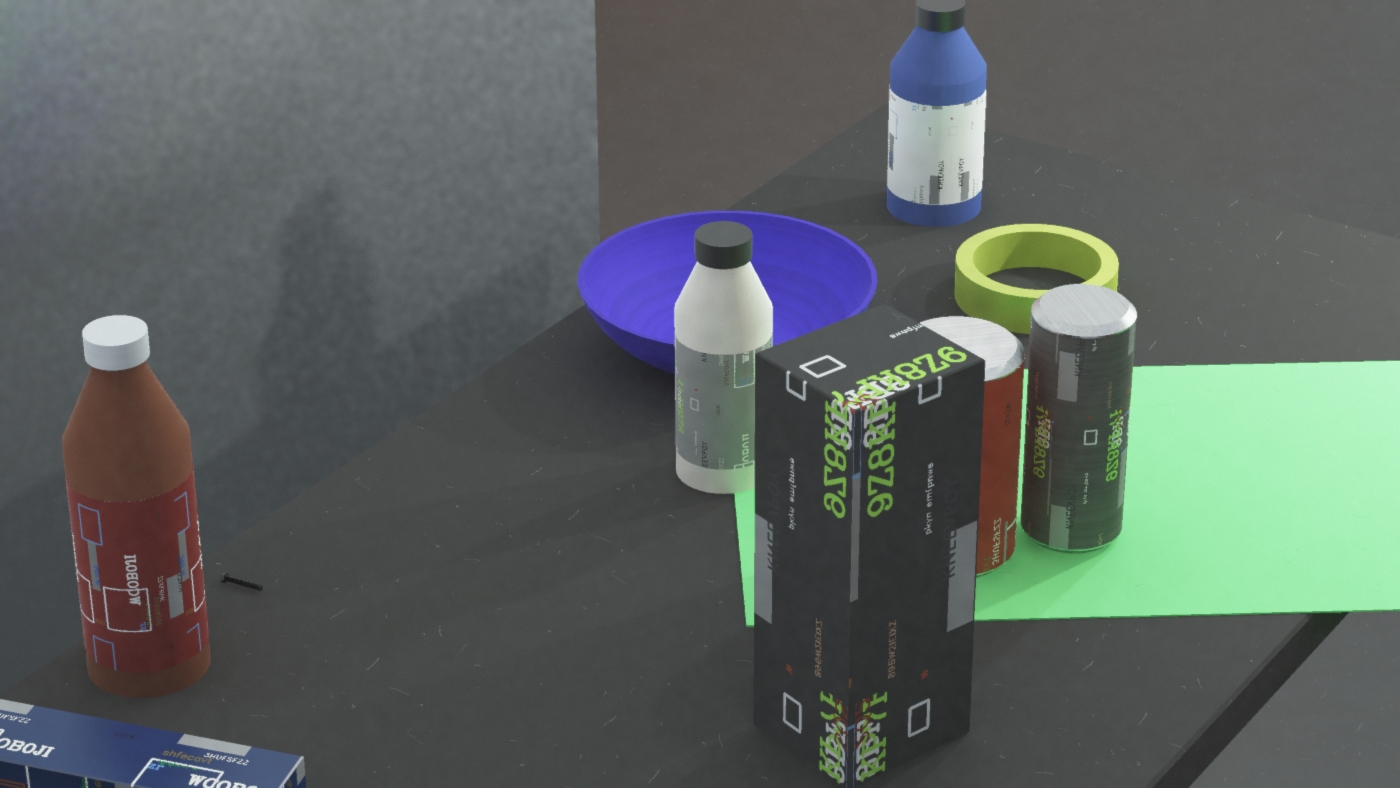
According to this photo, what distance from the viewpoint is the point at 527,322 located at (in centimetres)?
238.0

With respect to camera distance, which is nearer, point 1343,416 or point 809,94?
point 1343,416

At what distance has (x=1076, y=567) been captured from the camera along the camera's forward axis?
1.709 metres

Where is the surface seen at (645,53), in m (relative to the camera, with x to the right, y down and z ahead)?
(-0.068, -0.427, 4.164)

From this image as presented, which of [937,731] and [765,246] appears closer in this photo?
[937,731]

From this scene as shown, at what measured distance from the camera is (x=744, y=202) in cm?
208.3

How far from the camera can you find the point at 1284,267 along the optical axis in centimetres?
200.2

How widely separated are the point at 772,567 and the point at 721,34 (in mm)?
2735

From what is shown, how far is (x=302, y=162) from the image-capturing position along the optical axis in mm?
2108

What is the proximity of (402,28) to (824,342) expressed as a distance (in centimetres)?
73.9

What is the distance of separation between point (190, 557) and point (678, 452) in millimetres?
303

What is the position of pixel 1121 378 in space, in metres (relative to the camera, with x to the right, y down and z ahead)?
(0.212, -0.008, 1.673)

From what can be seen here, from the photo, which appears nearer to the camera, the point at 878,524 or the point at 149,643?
the point at 878,524

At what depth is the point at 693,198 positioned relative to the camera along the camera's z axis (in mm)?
3804

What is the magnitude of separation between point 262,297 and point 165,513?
557mm

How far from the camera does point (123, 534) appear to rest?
156.6cm

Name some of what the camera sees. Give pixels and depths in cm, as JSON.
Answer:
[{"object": "bolt", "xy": [238, 581], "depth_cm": 169.6}, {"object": "bottle", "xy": [134, 521], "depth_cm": 156.3}]

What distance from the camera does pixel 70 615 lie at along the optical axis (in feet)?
6.689
